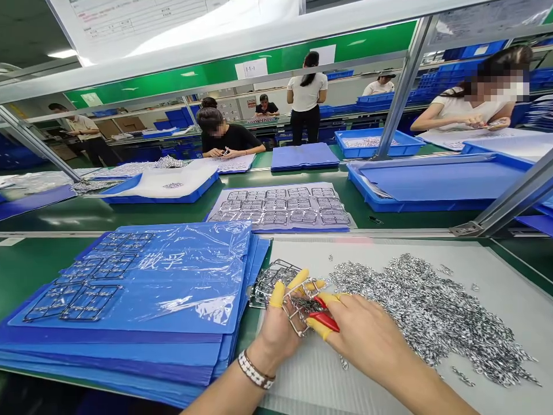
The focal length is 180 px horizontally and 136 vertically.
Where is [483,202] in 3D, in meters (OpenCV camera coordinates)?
(0.602, -0.021, 0.592)

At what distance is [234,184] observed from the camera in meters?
3.75

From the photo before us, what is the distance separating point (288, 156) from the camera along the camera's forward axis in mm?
1147

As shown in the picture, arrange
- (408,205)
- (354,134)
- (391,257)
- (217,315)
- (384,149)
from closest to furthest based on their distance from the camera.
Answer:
1. (217,315)
2. (391,257)
3. (408,205)
4. (384,149)
5. (354,134)

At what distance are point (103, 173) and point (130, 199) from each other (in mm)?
946

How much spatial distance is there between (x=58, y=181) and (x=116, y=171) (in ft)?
1.48

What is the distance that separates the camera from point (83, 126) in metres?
2.45

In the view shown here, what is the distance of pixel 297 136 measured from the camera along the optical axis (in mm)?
2560

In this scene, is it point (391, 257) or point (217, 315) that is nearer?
point (217, 315)

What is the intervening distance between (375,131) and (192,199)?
1.61 meters

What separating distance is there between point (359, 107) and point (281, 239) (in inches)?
121.31

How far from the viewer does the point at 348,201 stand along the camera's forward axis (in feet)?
2.48

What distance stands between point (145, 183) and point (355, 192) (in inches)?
44.30

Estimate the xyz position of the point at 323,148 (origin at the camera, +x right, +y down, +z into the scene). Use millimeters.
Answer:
(300, -515, 1198)

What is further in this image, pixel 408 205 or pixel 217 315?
pixel 408 205

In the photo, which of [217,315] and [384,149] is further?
[384,149]

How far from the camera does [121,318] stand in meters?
0.33

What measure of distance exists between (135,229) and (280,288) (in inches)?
23.68

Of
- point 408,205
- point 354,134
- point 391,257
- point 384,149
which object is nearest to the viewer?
point 391,257

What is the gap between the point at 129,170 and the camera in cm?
133.3

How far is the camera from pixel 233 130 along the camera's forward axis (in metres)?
1.26

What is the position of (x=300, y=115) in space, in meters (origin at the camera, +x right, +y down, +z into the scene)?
(0.297, -1.562, 2.306)

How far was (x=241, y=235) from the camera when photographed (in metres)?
0.52
